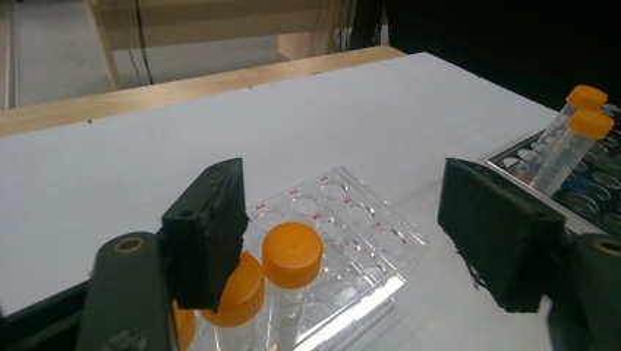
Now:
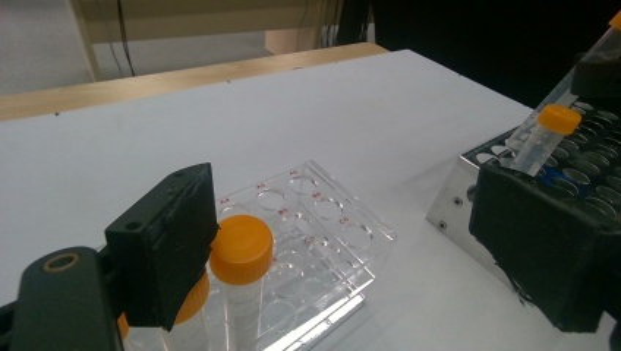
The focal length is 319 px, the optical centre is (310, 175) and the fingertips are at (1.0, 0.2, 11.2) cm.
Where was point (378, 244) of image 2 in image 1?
[410, 249]
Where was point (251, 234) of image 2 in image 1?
[302, 241]
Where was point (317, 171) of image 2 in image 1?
[347, 177]
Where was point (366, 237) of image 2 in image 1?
[399, 242]
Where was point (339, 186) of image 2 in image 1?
[369, 191]
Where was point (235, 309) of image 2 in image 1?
[281, 311]
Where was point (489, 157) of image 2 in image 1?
[515, 161]
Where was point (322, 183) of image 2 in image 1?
[353, 189]
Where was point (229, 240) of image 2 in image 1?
[281, 245]
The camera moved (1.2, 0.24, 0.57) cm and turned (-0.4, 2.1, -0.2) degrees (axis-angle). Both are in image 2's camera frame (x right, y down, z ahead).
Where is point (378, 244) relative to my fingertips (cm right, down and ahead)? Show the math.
Same point in image 1: (410, 249)
Lens distortion: small
Without the rotation = (410, 249) rotated by (0.4, -2.1, 0.2) degrees = (397, 246)
Parallax in x = 397 - 378 = 19 px
Pixels from centre = 397 - 310 = 87 px
Depth = (focal length * move right - pixels from centre * move ahead) / parallax = (319 * 1.2 - 87 * 0.57) / 19 = (382.8 - 49.59) / 19 = 333.21 / 19 = 17.5 cm
Right of the camera = (x - centre x) * depth / focal length = (378 - 310) * 17.5 / 319 = 3.7 cm
Down from the camera = (y - centre y) * depth / focal length = (244 - 175) * 17.5 / 319 = 3.8 cm
From the fingertips = (right, down, depth) - fingertips = (3.7, 3.8, 17.5) - (1.0, 0.2, 11.2) = (2.7, 3.6, 6.3) cm
Between the fingers? no
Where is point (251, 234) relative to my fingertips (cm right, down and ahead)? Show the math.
Same point in image 1: (302, 241)
Lens distortion: small
Without the rotation = (302, 241) rotated by (0.4, -2.1, 0.2) degrees = (290, 239)
Parallax in x = 290 - 251 = 39 px
Pixels from centre = 290 - 310 = -20 px
Depth = (focal length * move right - pixels from centre * move ahead) / parallax = (319 * 1.2 - (-20) * 0.57) / 39 = (382.8 - (-11.4)) / 39 = 394.2 / 39 = 10.1 cm
Right of the camera = (x - centre x) * depth / focal length = (251 - 310) * 10.1 / 319 = -1.9 cm
Down from the camera = (y - centre y) * depth / focal length = (234 - 175) * 10.1 / 319 = 1.9 cm
From the fingertips = (right, down, depth) - fingertips = (-1.9, 1.9, 10.1) - (1.0, 0.2, 11.2) = (-2.9, 1.7, -1.1) cm
Between the fingers? maybe
